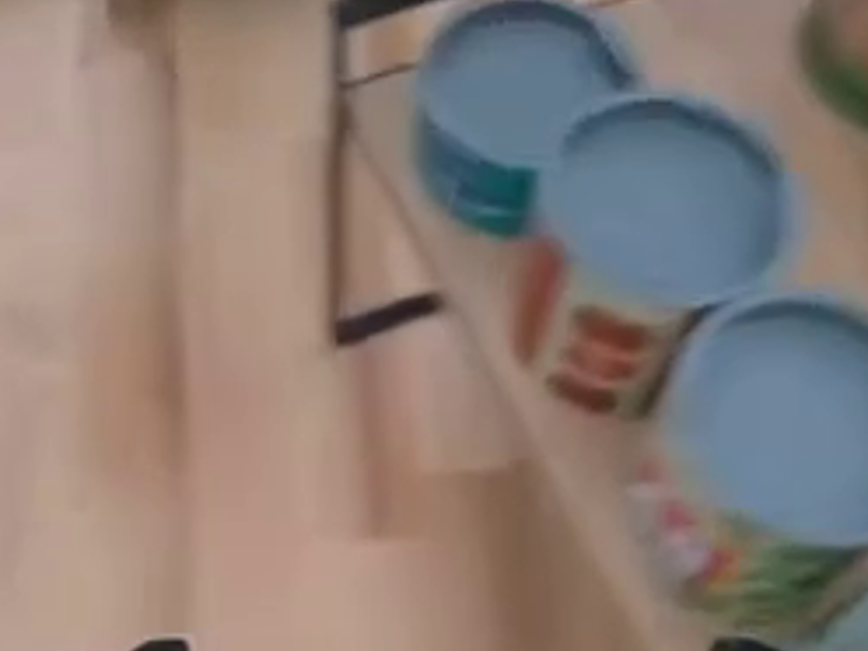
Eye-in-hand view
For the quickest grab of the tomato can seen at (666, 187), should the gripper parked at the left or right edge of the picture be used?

Right.

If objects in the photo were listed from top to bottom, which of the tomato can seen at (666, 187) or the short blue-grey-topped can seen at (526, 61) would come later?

The tomato can.

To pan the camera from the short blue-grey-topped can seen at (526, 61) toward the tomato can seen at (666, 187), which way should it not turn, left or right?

Left.

